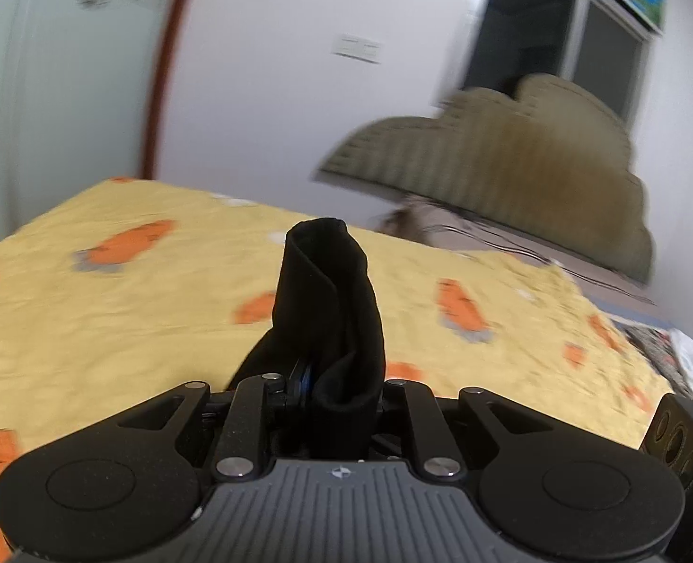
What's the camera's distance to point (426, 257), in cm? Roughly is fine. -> 76 cm
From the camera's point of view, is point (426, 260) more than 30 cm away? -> Yes
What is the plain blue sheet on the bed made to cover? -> The sheet covers the mattress, but it is yellow with an orange pattern rather than plain blue.
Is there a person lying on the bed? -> No, nobody is there.
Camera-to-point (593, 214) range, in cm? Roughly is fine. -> 141 cm
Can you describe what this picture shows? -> A black gripper is in front of a bed with a yellow, orange-patterned sheet and a curved padded headboard, with a pale wall and a window behind it.
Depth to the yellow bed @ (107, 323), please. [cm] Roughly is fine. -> 33 cm
